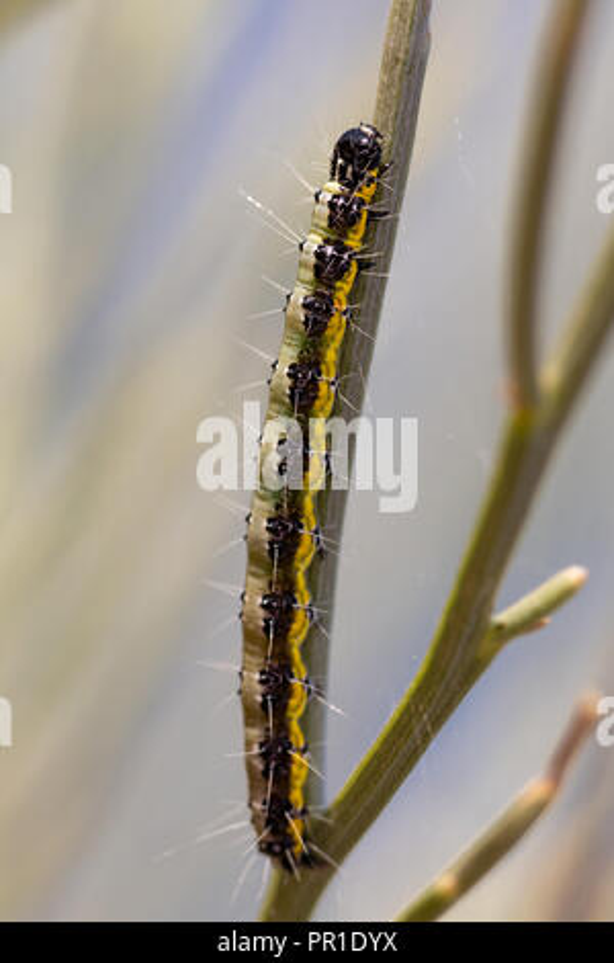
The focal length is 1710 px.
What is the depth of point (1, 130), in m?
0.082
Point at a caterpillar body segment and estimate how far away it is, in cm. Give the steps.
Pixel: (297, 500)
Edge pixels: (260, 845), (346, 132)
Size in pixels = √((346 − 260)² + (845 − 132)²) = 718 px
Real size ≈ 2.7 cm
Depth = focal length × real size / size in pixels = 1710 × 2.7 / 718 = 6.4 cm
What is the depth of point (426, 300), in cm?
7.6
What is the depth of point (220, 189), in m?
0.079
